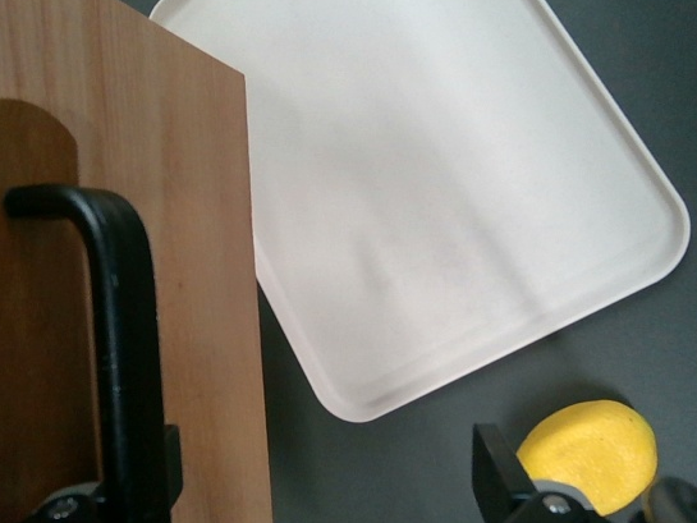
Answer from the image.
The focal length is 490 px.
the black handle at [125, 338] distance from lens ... 10.8 cm
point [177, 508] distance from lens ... 16.6 cm
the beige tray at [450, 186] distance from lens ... 33.4 cm
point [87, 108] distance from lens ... 15.1 cm
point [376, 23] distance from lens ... 35.0 cm
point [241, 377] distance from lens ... 20.7 cm
